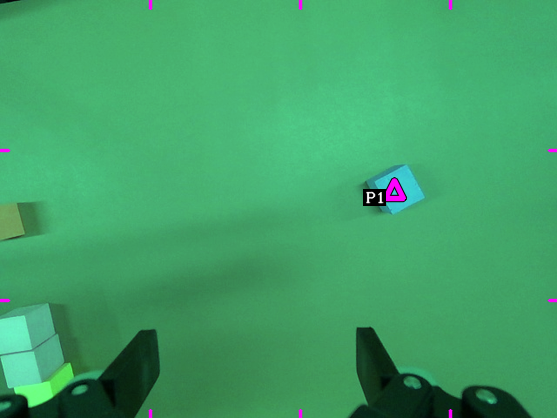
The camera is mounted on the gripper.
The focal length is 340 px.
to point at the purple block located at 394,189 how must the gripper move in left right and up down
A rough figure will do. You'd go 195 millimeters to the right and 50 millimeters up.
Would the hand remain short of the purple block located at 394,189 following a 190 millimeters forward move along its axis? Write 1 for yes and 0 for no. 1
